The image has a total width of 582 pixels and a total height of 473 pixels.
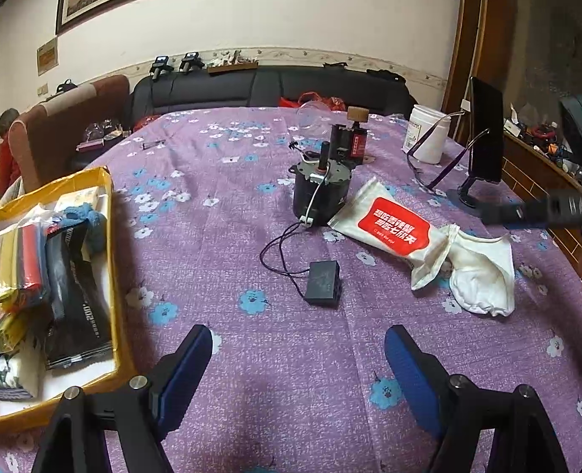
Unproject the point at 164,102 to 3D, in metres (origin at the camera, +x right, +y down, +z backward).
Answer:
(-0.785, -0.843, -1.325)

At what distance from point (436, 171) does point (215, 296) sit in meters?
0.449

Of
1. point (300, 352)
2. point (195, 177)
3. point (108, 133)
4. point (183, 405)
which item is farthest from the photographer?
point (108, 133)

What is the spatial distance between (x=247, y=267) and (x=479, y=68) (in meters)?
1.693

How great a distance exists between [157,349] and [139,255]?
0.106m

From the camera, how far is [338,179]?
25.1 cm

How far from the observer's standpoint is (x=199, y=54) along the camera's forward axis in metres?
1.377

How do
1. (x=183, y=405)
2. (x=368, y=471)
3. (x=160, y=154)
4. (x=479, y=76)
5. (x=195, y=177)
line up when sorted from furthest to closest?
1. (x=479, y=76)
2. (x=160, y=154)
3. (x=195, y=177)
4. (x=368, y=471)
5. (x=183, y=405)

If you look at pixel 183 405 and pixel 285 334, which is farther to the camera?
pixel 285 334

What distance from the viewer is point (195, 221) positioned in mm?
267

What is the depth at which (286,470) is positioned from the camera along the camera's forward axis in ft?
0.325

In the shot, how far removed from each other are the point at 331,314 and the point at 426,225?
0.376 ft

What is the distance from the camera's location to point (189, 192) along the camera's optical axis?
310 millimetres

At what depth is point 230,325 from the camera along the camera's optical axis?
0.575 feet

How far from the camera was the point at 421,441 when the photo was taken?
0.109 meters

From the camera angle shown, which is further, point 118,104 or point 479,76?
point 118,104

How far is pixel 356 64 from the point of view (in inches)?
57.53

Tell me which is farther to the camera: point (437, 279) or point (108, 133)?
point (108, 133)

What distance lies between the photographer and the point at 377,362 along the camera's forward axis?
158 mm

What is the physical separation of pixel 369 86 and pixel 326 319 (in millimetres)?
1639

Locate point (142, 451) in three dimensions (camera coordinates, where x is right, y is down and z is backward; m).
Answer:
(-0.038, 0.051, -0.039)

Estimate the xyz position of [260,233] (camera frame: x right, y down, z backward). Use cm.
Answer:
(-3.0, -0.3, -25.8)

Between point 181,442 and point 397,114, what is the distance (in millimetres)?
1635
